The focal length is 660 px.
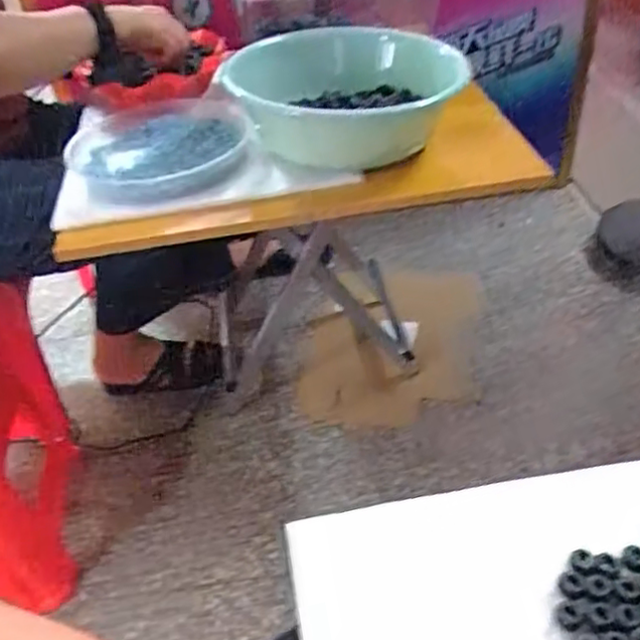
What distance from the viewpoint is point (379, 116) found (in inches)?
30.89

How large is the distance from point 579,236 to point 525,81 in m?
0.453

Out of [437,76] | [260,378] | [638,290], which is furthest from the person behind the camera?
[638,290]

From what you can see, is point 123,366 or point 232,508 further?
point 123,366

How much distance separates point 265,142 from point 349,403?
586 mm

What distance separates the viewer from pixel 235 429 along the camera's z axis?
4.006 ft

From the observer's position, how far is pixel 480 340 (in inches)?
55.04

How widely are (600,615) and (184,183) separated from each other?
26.35 inches

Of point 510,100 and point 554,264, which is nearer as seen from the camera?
point 554,264

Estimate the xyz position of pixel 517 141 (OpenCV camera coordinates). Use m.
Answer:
(0.380, -0.344, 1.261)

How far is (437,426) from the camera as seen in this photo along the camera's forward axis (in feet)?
3.936

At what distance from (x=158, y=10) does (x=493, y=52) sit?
3.106 feet

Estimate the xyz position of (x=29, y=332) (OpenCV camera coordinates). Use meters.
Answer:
(-0.508, 0.022, 1.147)

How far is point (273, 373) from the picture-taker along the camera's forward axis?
130.2cm

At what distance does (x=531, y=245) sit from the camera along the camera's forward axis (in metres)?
1.638

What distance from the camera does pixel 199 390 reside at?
52.35 inches

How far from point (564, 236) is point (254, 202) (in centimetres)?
108.5

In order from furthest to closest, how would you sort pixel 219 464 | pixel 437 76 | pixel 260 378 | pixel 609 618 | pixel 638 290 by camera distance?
pixel 638 290
pixel 260 378
pixel 219 464
pixel 437 76
pixel 609 618

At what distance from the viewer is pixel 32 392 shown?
1.174 m

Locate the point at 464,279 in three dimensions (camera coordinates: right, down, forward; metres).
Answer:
(0.353, -0.099, 1.601)

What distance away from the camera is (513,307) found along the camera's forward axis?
1500mm

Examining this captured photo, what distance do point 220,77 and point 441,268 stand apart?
0.856m

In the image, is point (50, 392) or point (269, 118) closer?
point (269, 118)
